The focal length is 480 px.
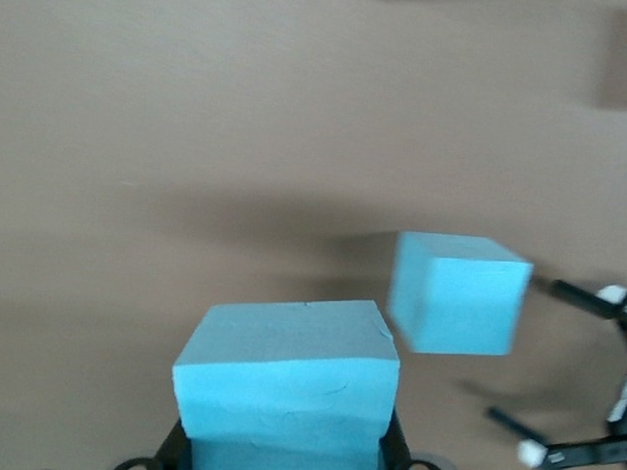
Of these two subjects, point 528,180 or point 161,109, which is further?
point 528,180

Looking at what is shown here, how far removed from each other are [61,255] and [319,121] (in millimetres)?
184

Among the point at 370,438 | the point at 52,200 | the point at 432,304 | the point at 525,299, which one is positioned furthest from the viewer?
the point at 525,299

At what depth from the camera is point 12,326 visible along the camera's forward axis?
313mm

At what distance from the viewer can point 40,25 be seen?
10.60 inches

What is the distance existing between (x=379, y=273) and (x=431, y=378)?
0.096 m

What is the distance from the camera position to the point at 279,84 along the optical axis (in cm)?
29.0

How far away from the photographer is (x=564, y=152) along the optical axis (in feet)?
1.043

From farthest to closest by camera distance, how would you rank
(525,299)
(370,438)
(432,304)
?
(525,299), (432,304), (370,438)

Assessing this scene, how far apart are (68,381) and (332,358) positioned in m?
0.273

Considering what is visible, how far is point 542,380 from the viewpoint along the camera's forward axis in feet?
1.197

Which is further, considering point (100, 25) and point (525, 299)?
point (525, 299)

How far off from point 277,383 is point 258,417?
0.037ft

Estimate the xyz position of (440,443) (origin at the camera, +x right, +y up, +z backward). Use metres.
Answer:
(0.100, -0.165, -0.371)

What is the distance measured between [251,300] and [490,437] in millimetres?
224

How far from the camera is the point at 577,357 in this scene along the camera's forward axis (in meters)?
0.362

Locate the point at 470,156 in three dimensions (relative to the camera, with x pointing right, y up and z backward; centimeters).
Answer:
(10.3, 5.2, -31.3)

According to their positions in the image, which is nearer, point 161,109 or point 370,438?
point 370,438

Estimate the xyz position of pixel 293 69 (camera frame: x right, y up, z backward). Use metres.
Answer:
(-0.012, 0.099, -0.288)

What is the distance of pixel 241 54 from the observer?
0.283m

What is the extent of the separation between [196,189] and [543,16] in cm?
24.0

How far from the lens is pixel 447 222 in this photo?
32.3 cm

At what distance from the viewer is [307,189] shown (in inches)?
12.12
